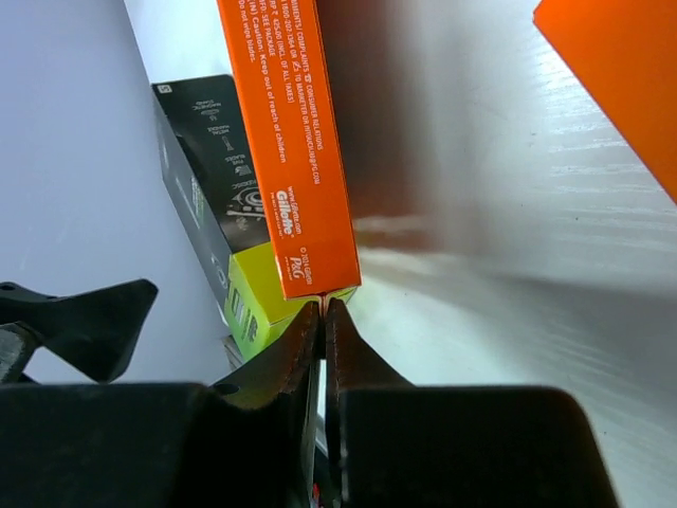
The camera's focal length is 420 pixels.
farther from viewpoint pixel (447, 312) vs pixel (568, 382) - pixel (447, 312)
pixel (241, 248) distance to camera - 22.1 cm
which nearer pixel (189, 192) vs pixel (39, 116) - pixel (189, 192)
farther one between pixel (231, 202) and pixel (453, 139) - pixel (231, 202)
pixel (231, 202) → pixel (189, 192) length - 4.4 cm
Euclidean pixel (39, 116)–pixel (453, 139) - 57.0 cm
